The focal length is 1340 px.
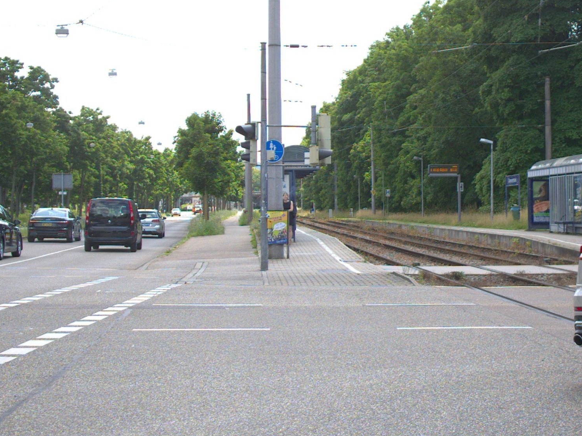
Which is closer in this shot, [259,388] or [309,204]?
[259,388]

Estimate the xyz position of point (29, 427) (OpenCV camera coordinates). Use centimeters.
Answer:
(-168, 134, 863)

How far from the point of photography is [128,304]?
18.8 meters

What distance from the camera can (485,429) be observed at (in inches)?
333

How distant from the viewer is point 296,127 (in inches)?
1170

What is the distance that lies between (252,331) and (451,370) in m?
3.84

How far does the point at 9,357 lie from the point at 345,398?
3951 millimetres

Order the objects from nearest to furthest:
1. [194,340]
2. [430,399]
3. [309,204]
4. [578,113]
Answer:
[430,399]
[194,340]
[309,204]
[578,113]

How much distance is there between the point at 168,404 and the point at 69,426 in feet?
3.40

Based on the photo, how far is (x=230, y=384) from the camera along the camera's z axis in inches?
417

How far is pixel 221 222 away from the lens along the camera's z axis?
225 feet

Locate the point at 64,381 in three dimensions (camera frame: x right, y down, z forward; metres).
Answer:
(-1.82, 1.30, 10.80)

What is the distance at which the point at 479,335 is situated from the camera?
1439 cm

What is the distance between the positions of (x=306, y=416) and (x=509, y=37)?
6791 centimetres

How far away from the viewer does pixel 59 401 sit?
9.72 metres

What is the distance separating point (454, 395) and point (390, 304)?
9.00 meters

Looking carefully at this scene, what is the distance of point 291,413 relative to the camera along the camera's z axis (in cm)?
915

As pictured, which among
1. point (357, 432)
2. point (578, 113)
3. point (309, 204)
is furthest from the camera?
point (578, 113)

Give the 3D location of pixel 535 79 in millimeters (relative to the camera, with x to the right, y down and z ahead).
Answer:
(13336, -7549, 73051)

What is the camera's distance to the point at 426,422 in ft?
28.4

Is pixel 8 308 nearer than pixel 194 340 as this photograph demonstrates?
No

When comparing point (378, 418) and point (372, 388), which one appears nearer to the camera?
point (378, 418)

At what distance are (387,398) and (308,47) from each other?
2581 cm
